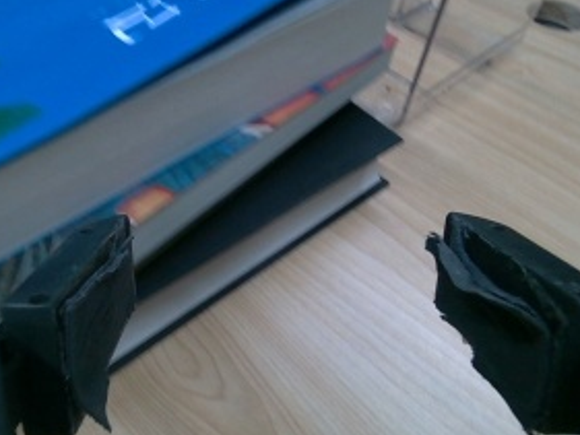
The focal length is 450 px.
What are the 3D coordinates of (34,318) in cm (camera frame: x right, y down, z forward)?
(-3.7, 1.5, 6.1)

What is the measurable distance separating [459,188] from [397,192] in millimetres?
36

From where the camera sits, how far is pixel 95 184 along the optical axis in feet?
0.468

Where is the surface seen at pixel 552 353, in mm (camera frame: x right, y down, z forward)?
(39, 20, 71)

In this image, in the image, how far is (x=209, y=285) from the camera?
204 mm

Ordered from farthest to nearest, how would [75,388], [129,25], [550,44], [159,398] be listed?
[550,44]
[159,398]
[129,25]
[75,388]

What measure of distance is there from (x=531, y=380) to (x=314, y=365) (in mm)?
130

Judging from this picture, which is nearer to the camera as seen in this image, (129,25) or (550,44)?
(129,25)

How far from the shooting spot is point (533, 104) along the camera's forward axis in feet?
1.020

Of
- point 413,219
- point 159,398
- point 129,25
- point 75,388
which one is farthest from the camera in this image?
point 413,219

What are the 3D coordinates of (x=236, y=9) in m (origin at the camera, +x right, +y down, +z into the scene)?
(-0.020, -0.077, 0.163)

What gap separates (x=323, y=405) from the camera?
187 mm

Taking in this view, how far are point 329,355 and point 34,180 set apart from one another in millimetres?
138

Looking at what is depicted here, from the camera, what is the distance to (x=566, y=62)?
1.122ft

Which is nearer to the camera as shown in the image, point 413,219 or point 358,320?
point 358,320

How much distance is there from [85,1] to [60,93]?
56 mm

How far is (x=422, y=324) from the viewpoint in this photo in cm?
21.2

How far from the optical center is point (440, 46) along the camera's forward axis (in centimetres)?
34.4

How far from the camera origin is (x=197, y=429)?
17.6cm

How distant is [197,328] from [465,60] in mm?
271

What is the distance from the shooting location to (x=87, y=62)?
14.1cm

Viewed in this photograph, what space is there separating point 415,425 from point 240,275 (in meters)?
0.097
